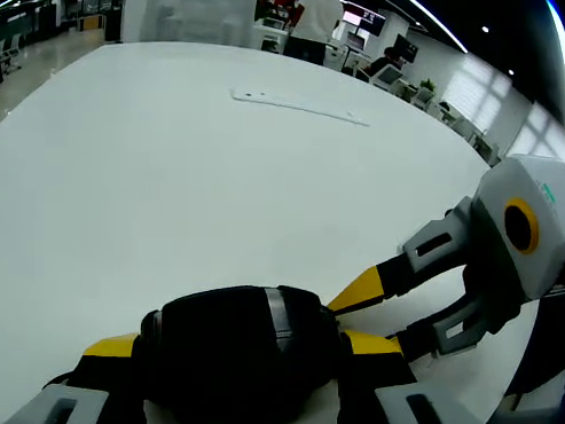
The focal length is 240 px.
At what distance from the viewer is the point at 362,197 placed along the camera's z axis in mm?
266

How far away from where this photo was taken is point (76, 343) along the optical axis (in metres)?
0.092

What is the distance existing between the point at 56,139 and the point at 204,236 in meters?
0.250

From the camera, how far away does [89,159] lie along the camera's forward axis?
0.627ft

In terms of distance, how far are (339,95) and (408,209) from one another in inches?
14.66

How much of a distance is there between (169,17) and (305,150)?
0.910 m

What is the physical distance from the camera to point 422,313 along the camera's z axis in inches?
7.23

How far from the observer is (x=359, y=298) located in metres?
0.146

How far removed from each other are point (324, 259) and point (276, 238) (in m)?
0.043

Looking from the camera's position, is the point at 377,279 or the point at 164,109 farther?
the point at 164,109

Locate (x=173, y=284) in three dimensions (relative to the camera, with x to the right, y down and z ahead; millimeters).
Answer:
(-71, 48, 144)

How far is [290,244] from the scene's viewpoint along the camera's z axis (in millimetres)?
194

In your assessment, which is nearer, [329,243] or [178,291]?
[178,291]

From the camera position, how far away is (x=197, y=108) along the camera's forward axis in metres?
0.308

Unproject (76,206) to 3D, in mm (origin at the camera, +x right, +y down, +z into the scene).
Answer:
(-175, -6, 153)

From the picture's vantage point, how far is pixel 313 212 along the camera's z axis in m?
0.226

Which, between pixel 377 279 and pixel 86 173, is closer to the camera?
pixel 377 279
